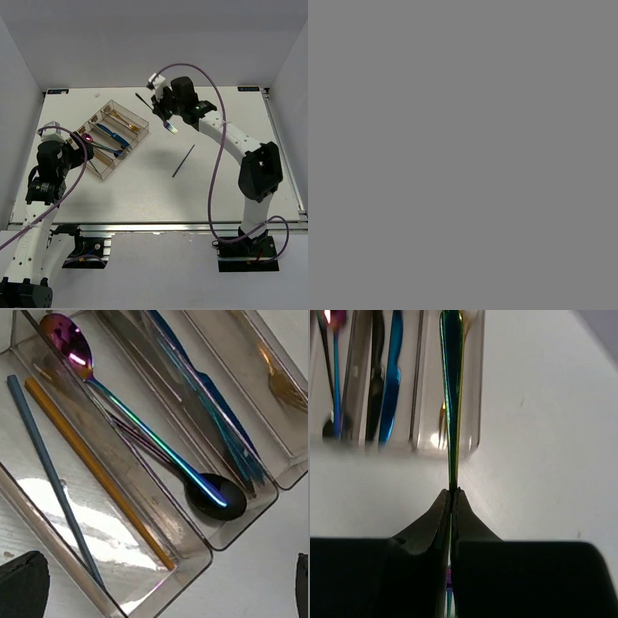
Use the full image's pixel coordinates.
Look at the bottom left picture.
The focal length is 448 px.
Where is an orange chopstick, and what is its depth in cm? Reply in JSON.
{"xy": [99, 470], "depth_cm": 35.6}
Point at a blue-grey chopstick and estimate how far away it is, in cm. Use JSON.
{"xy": [47, 464], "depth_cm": 34.0}
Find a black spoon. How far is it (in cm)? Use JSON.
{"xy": [231, 505], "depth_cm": 38.6}
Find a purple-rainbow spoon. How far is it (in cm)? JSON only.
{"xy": [69, 341], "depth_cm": 34.6}
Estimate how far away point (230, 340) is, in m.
0.439
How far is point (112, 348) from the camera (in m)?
0.386
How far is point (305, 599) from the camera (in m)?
0.136
